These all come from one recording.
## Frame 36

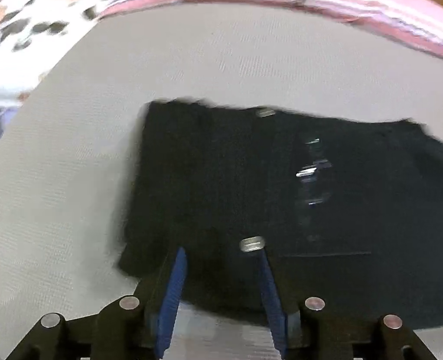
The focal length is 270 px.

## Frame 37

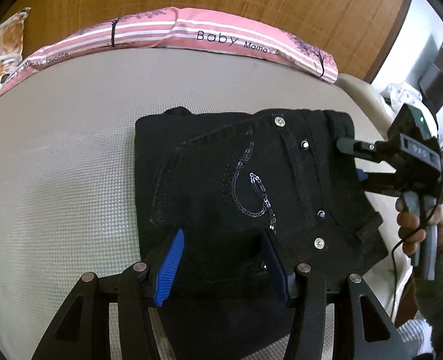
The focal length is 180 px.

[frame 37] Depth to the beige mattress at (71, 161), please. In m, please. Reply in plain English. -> 0.144 m or so.
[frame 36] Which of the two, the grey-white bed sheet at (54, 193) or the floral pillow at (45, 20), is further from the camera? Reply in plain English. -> The floral pillow.
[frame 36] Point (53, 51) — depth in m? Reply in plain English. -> It's about 0.394 m away.
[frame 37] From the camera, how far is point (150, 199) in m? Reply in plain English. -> 0.126 m from the camera.
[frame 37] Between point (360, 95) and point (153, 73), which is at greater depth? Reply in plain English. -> It would be point (360, 95).
